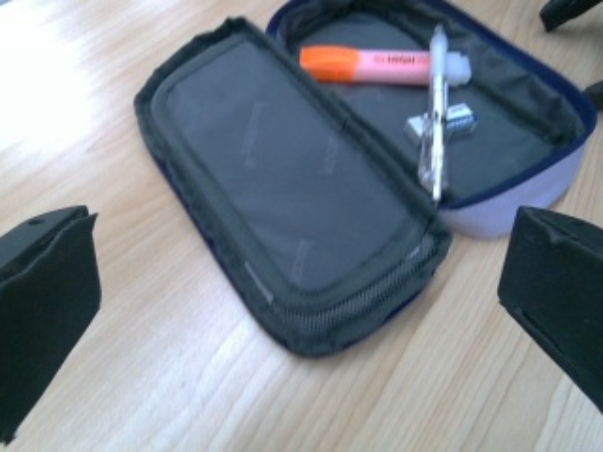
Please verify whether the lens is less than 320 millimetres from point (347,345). Yes.
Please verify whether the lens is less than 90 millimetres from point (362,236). No.
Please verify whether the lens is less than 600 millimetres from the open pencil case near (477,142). Yes.
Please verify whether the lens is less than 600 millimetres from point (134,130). Yes.
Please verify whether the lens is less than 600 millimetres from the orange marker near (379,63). Yes.
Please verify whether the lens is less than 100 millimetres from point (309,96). No.
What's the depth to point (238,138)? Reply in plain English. It's about 245 millimetres away.
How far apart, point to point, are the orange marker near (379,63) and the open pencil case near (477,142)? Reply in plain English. About 86 millimetres.
